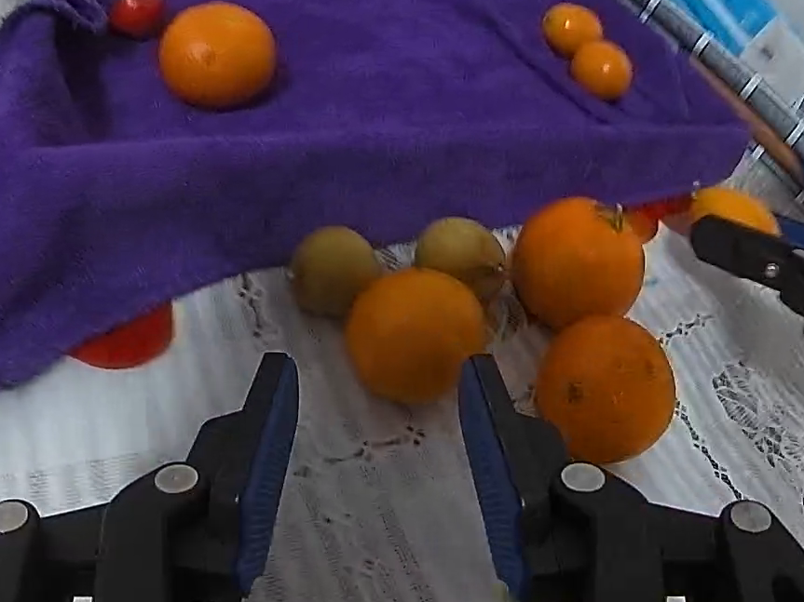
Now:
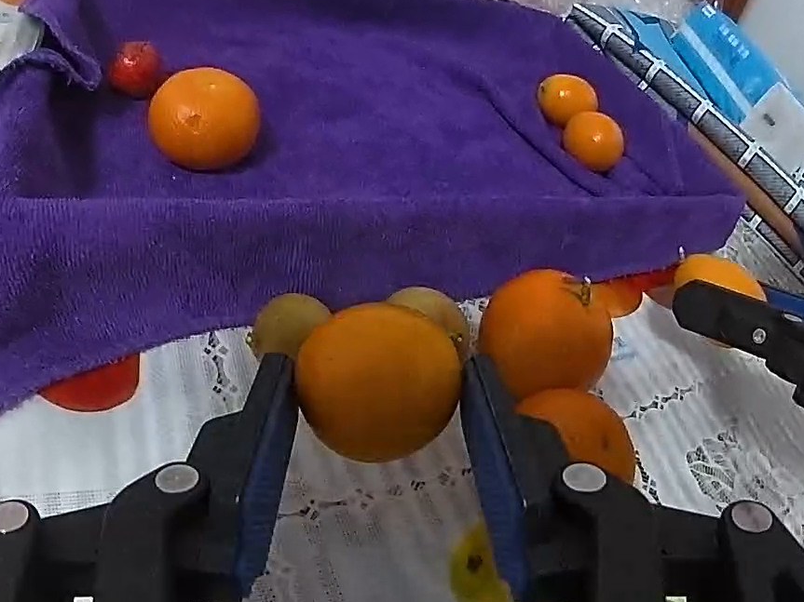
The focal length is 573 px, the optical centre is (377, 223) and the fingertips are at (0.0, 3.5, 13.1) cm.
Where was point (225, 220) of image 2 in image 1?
[262, 154]
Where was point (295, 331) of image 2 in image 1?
[336, 266]
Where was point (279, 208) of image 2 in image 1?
[314, 141]
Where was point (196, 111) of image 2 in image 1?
[211, 46]
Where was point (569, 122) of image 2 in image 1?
[577, 52]
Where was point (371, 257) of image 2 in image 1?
[404, 188]
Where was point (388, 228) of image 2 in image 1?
[419, 158]
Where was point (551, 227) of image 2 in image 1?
[576, 155]
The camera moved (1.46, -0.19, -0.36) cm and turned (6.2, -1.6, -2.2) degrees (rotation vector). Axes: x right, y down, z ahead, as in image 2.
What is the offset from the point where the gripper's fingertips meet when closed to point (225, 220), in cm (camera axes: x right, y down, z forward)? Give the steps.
Match in image 1: (262, 154)
Lens distortion: small
With the camera's turn undone = (262, 154) rotated by (-6.2, 1.6, 2.2) degrees = (281, 213)
Parallax in x = 281 − 225 = 56 px
Pixels from centre = 281 − 377 = -96 px
Depth = (focal length × move right − pixels from centre × move ahead) / parallax = (573 × 1.46 − (-96) × (-0.36)) / 56 = (836.58 − 34.56) / 56 = 802.02 / 56 = 14.3 cm
Right of the camera = (x − centre x) × depth / focal length = (225 − 377) × 14.3 / 573 = -3.8 cm
Down from the camera = (y − centre y) × depth / focal length = (220 − 223) × 14.3 / 573 = -0.1 cm
From the fingertips = (right, down, depth) − fingertips = (-3.8, -0.1, 14.3) − (0.0, 3.5, 13.1) = (-3.8, -3.6, 1.2) cm
Would the fingertips close on that exact spot? no
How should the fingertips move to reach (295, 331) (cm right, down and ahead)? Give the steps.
Match in image 1: (336, 266)
Lens distortion: small
With the camera's turn undone = (336, 266) rotated by (-6.2, 1.6, 2.2) degrees = (349, 328)
Parallax in x = 349 − 295 = 54 px
Pixels from centre = 349 − 377 = -28 px
Depth = (focal length × move right − pixels from centre × move ahead) / parallax = (573 × 1.46 − (-28) × (-0.36)) / 54 = (836.58 − 10.08) / 54 = 826.5 / 54 = 15.3 cm
Right of the camera = (x − centre x) × depth / focal length = (295 − 377) × 15.3 / 573 = -2.2 cm
Down from the camera = (y − centre y) × depth / focal length = (331 − 223) × 15.3 / 573 = 2.9 cm
From the fingertips = (right, down, depth) − fingertips = (-2.2, 2.9, 15.3) − (0.0, 3.5, 13.1) = (-2.2, -0.6, 2.2) cm
Would the fingertips close on that exact spot? no
